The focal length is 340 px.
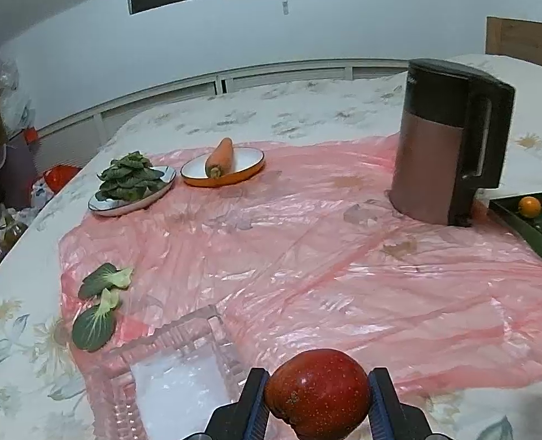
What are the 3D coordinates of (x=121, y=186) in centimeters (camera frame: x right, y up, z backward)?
(-27.2, 7.1, -58.3)

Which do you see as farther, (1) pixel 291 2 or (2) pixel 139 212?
(1) pixel 291 2

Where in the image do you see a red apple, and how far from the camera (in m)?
[316, 395], 0.089 m

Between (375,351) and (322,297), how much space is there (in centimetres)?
8.8

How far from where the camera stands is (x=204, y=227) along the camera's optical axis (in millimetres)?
492

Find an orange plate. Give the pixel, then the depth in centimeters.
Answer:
(247, 162), 69.9 centimeters

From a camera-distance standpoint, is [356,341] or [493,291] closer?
[356,341]

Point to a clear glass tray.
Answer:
[172,392]

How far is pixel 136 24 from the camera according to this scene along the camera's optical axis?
5.676 feet

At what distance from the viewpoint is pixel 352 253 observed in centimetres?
39.2

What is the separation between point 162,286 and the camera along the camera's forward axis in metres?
0.388

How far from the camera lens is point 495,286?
0.300 metres

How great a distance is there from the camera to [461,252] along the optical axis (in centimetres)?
37.3

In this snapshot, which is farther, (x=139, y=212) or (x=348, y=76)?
(x=348, y=76)

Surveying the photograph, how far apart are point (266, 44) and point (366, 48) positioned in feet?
2.107

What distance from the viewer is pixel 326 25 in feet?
6.230

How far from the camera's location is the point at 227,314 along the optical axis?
0.336m

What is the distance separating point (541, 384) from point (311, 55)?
2.162 meters

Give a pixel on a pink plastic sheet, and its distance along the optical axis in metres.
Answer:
(314, 271), 0.372 metres

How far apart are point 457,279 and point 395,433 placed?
30.8 cm

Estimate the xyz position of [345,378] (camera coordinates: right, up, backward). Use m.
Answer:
(0.022, -0.047, -0.091)
